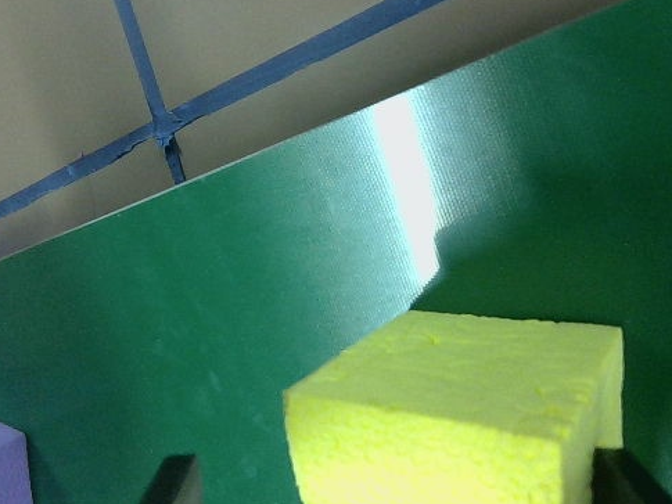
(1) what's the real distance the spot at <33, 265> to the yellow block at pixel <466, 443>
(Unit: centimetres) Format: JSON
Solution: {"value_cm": 21.3}
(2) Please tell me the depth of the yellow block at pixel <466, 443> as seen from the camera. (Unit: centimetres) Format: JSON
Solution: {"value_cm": 11.8}
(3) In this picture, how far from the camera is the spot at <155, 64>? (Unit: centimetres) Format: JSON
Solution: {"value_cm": 30.8}
